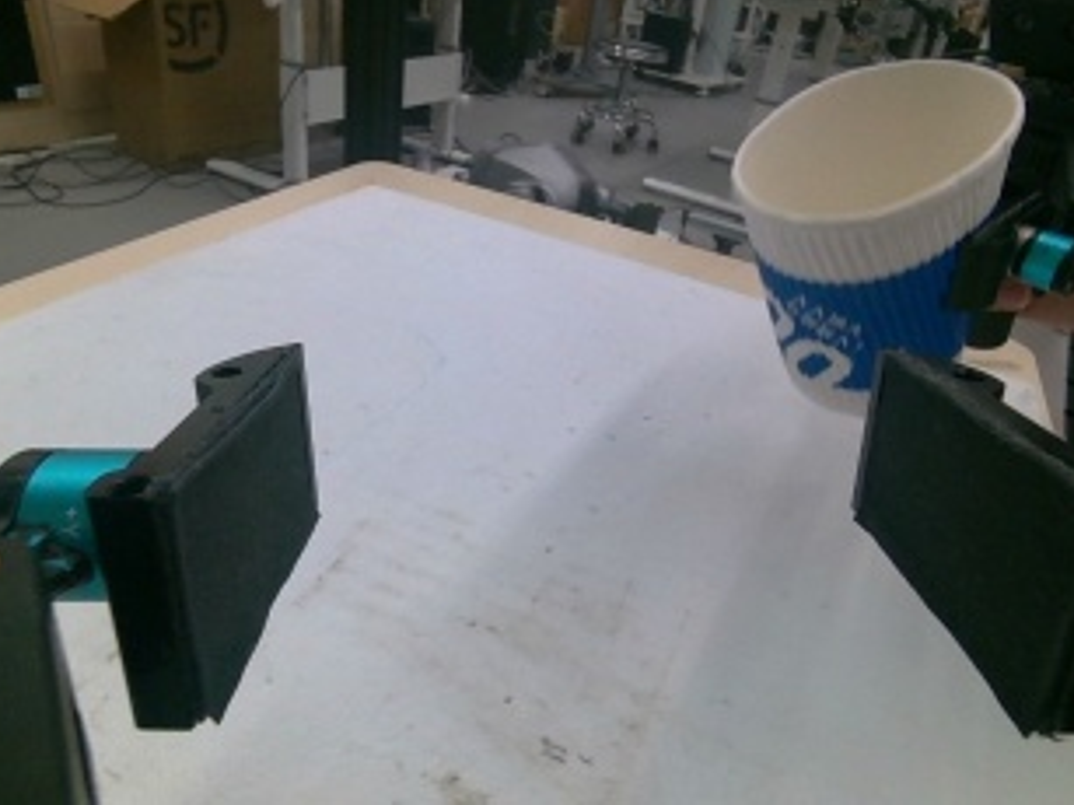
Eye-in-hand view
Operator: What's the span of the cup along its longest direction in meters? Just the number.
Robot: 0.1
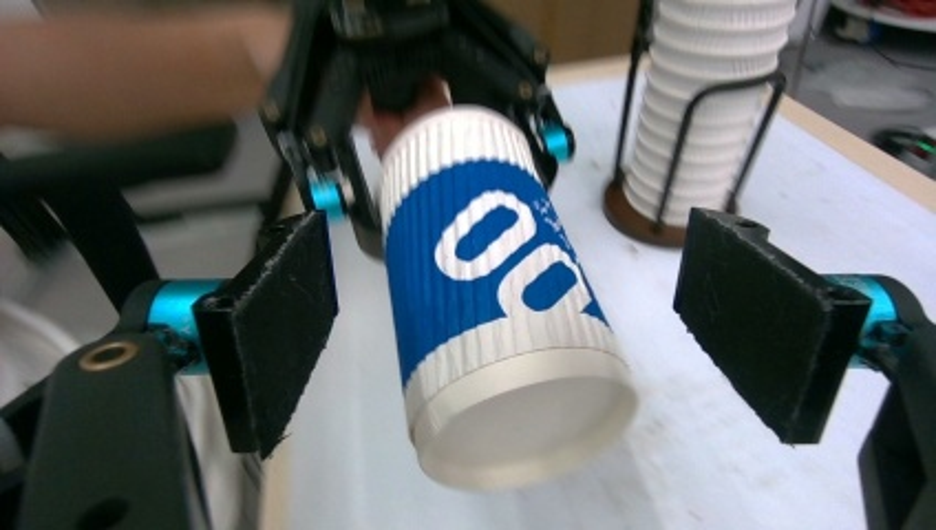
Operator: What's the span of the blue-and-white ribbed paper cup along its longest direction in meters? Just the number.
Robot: 0.1
